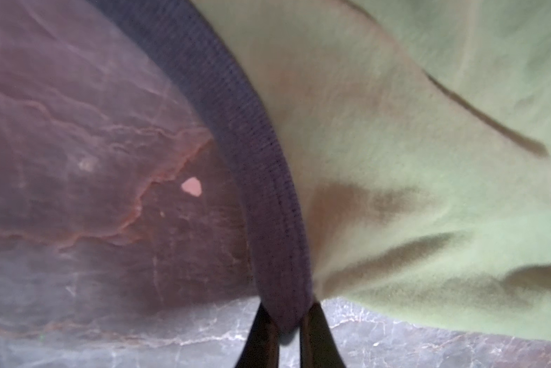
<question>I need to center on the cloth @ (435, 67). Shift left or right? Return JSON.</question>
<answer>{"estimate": "right"}</answer>
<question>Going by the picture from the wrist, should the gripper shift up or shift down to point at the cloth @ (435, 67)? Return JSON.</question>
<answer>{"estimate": "up"}</answer>
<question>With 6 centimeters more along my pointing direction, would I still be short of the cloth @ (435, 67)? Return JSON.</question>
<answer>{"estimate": false}</answer>
